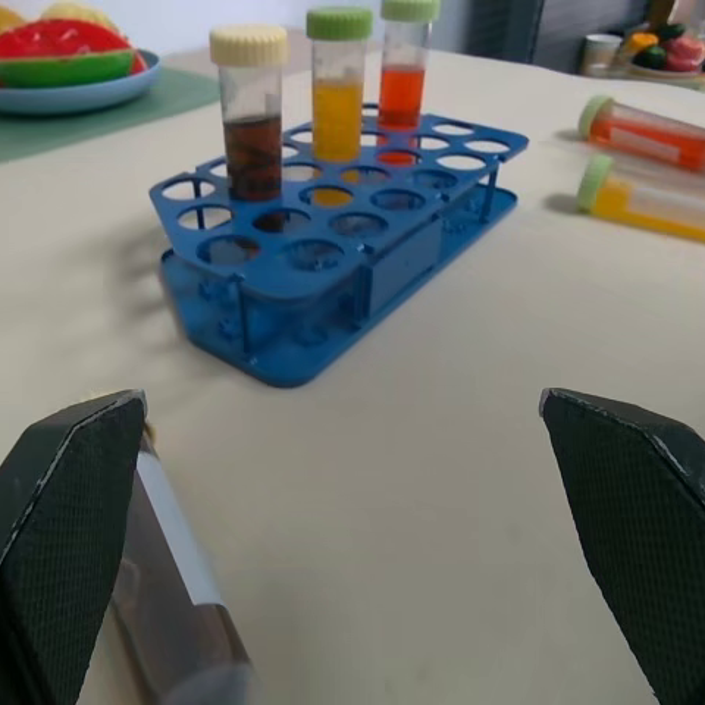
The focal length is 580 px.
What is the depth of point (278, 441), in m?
0.22
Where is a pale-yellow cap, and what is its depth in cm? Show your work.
Position in the image: (237, 44)
Opposite edges: (210, 45), (287, 45)
Apparent span = 287 - 210 = 77 px
True span ≈ 3.3 cm
Depth = focal length × true span / apparent span = 580 × 3.3 / 77 = 24.9 cm
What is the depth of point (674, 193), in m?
0.34
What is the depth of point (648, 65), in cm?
114.1
